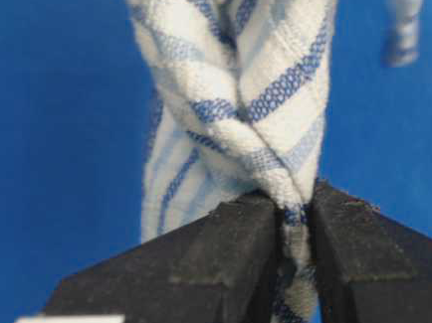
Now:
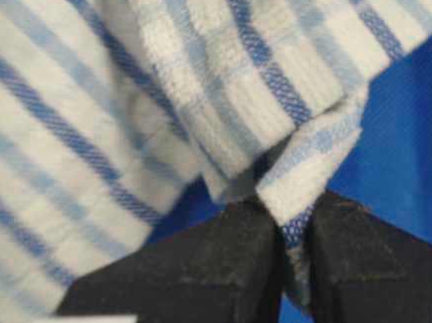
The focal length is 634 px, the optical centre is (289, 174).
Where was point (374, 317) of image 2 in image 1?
on the gripper
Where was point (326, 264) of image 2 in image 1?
on the gripper
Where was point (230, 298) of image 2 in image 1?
on the gripper
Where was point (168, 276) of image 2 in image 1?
on the gripper
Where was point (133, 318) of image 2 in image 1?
on the gripper
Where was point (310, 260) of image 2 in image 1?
on the gripper
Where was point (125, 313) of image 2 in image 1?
on the gripper
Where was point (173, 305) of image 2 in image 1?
on the gripper
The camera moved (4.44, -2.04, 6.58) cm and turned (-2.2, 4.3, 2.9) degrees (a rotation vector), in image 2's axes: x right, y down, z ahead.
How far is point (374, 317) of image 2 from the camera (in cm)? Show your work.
Match in image 1: it moves with the camera, so can't triangulate
Depth by eye ≈ 8.3 cm
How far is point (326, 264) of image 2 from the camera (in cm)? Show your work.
Match in image 1: it moves with the camera, so can't triangulate
Depth by eye ≈ 10.0 cm
